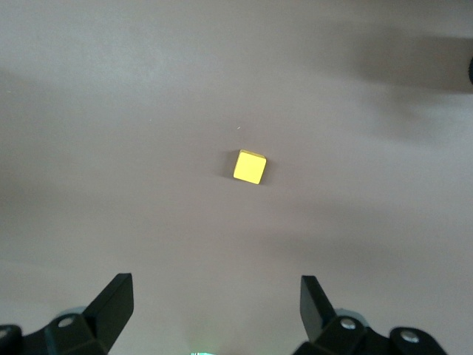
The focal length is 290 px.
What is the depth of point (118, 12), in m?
0.517
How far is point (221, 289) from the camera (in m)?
0.633
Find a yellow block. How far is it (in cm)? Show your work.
Position in the image: (250, 163)
Opposite edges: (245, 181), (254, 153)
Span in the image = √((254 - 245)² + (181 - 153)²) = 29 px
Physical span ≈ 5.3 cm
Depth = focal length × physical span / span in the image = 290 × 5.3 / 29 = 53.0 cm
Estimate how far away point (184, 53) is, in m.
0.530
